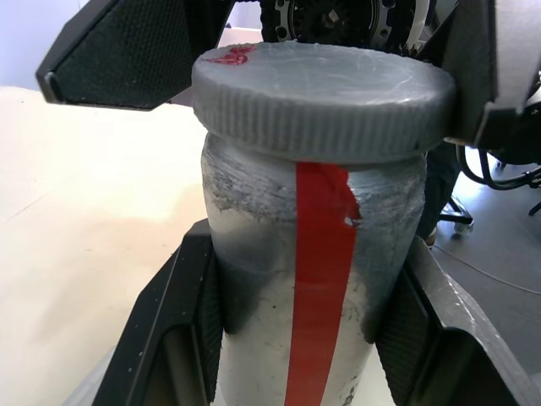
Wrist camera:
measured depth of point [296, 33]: 12.5 cm
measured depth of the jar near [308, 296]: 6.3 cm
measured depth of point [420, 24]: 11.7 cm
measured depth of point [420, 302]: 6.1 cm
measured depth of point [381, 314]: 7.2 cm
